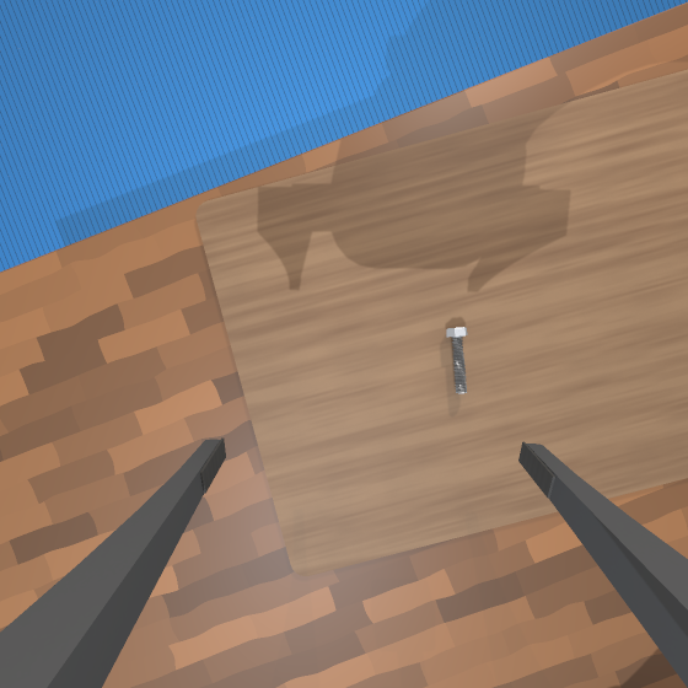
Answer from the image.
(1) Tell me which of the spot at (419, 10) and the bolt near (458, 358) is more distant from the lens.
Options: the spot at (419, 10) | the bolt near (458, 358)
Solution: the spot at (419, 10)
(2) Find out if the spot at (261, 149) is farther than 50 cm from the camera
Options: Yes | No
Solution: Yes
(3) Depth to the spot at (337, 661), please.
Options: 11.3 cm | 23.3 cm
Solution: 23.3 cm
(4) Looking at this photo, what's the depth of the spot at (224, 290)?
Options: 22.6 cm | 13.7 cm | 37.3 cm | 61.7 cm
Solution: 22.6 cm
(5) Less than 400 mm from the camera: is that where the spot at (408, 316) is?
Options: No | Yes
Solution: Yes
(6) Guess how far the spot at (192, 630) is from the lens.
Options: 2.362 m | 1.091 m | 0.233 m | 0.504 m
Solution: 0.233 m
